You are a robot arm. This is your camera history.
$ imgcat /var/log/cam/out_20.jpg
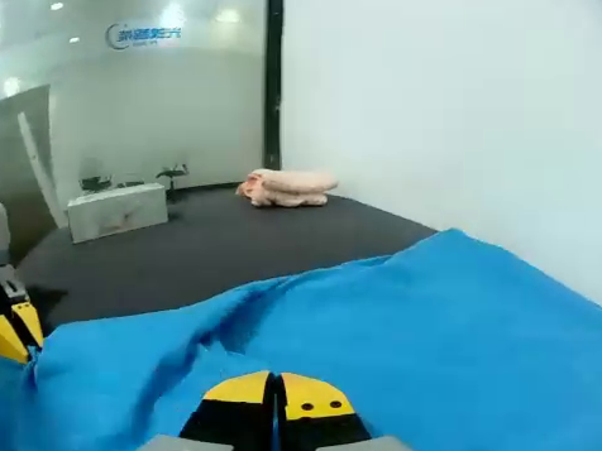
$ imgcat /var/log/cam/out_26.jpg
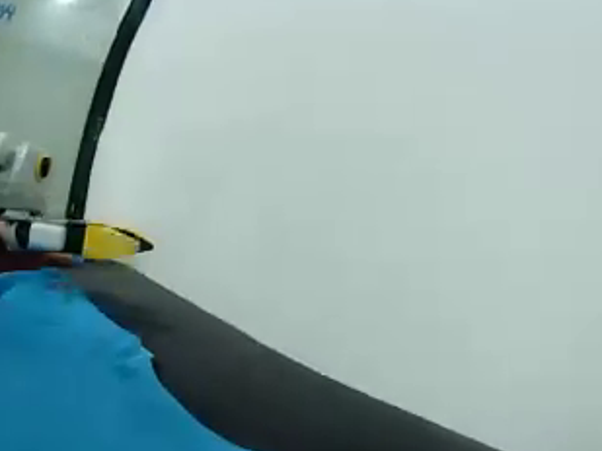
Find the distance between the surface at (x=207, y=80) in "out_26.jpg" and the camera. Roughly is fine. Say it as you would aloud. Twenty-three inches.
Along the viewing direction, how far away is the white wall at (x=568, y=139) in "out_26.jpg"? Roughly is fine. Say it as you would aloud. Nine inches.
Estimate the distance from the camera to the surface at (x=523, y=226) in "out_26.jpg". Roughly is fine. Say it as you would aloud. Nine inches.
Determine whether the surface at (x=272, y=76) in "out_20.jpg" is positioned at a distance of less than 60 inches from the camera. Yes.
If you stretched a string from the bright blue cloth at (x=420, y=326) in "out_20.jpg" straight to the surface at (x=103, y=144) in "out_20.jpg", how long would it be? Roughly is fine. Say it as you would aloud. Thirty-five inches.
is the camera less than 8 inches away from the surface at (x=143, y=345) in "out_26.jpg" No.
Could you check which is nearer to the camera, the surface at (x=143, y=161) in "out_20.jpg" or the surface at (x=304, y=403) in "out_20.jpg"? The surface at (x=304, y=403) in "out_20.jpg".
